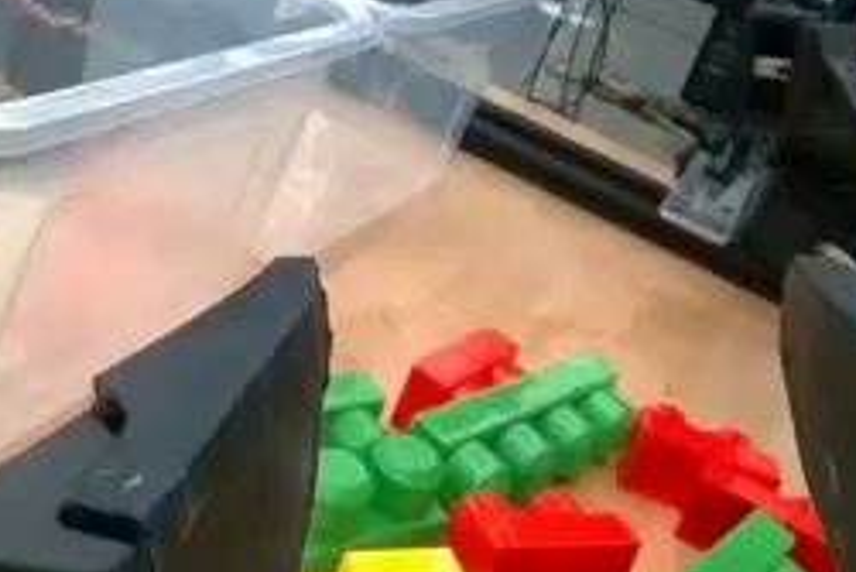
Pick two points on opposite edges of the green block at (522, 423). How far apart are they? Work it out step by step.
Real size ≈ 4.1 cm
Edges: (507, 384), (545, 484)
Size in the image = √((545 - 507)² + (484 - 384)²) = 107 px
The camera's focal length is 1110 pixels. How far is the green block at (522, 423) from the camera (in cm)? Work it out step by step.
Depth = focal length × real size / size in the image = 1110 × 4.1 / 107 = 42.5 cm
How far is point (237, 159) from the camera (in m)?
0.425
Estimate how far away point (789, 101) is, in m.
0.588
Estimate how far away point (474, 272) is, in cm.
63.4
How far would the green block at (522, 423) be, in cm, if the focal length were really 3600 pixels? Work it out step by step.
Depth = focal length × real size / size in the image = 3600 × 4.1 / 107 = 137.9 cm
